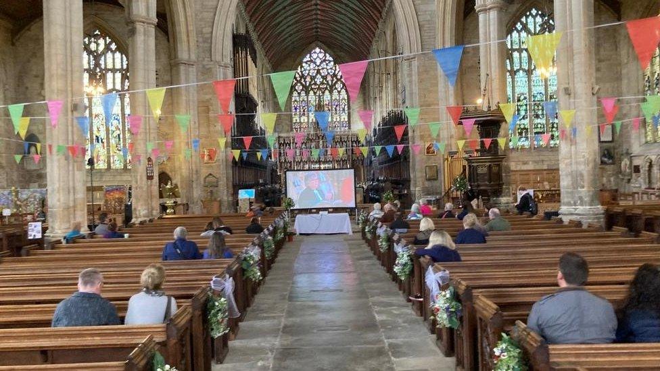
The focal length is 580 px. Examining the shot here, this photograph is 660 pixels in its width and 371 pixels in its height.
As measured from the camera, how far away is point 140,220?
53.5ft

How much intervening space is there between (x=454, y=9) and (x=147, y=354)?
21374 millimetres

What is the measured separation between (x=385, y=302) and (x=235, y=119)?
18447 millimetres

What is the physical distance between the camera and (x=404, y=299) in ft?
28.2

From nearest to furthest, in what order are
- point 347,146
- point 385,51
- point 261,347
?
point 261,347 → point 385,51 → point 347,146

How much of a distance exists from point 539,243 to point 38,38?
25.6 m

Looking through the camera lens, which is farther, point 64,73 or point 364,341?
point 64,73

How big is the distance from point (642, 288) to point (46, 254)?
8.08 meters

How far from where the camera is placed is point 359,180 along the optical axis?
146 feet

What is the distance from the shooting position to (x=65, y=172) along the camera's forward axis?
12.4 meters

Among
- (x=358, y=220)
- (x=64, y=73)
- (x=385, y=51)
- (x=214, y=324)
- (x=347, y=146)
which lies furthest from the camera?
(x=347, y=146)

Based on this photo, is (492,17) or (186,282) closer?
(186,282)

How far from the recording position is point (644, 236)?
8.73 metres

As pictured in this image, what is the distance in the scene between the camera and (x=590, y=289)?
15.0 feet

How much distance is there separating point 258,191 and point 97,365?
2673cm

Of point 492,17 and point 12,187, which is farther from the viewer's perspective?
point 12,187

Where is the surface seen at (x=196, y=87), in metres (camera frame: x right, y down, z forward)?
(-5.46, -4.01, 23.81)

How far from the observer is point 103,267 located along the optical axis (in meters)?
7.21

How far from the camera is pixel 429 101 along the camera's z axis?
23.6m

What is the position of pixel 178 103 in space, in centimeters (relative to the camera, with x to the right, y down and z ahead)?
(-600, -326, 2302)

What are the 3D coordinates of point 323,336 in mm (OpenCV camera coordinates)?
(-73, 1716, 6598)

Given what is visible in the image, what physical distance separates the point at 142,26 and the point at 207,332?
1432 cm

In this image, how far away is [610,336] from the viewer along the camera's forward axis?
3.42 meters
